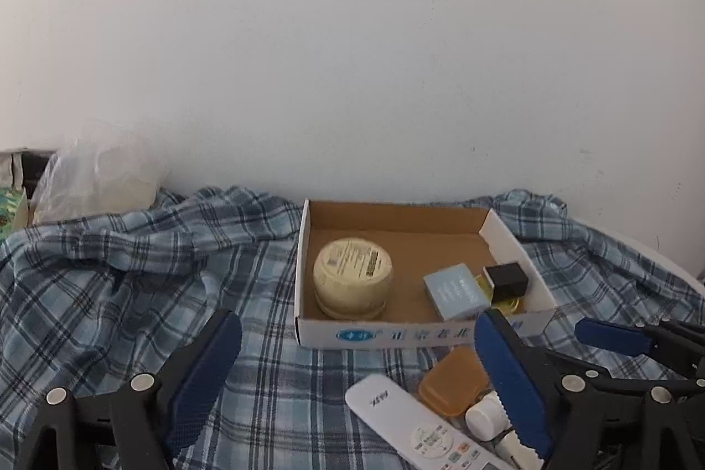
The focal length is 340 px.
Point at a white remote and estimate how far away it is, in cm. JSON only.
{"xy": [430, 442], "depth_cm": 18.6}
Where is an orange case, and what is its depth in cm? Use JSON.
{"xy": [450, 380], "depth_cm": 23.1}
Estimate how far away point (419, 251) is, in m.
0.396
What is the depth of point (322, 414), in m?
0.215
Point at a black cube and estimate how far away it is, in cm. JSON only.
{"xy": [507, 278], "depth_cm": 30.7}
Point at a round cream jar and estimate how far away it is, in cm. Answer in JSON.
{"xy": [352, 278], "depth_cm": 27.7}
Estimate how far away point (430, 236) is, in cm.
42.2
